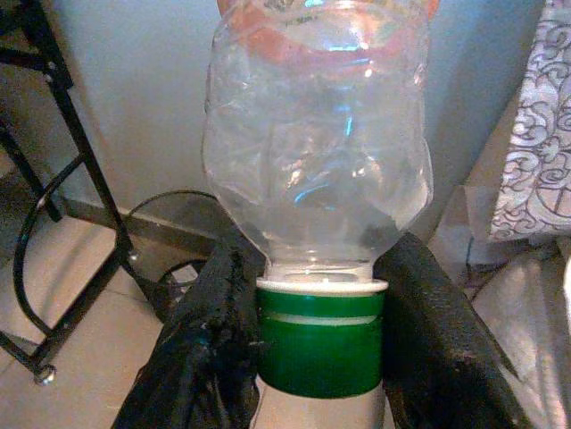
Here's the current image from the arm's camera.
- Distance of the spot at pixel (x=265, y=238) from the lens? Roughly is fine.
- 3 inches
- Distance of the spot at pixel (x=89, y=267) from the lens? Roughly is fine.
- 36 inches
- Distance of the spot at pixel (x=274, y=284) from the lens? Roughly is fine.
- 3 inches
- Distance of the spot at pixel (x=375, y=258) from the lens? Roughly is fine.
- 3 inches
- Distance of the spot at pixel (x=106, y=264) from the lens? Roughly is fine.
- 36 inches
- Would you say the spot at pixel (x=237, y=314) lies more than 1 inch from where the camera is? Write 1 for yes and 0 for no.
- 1
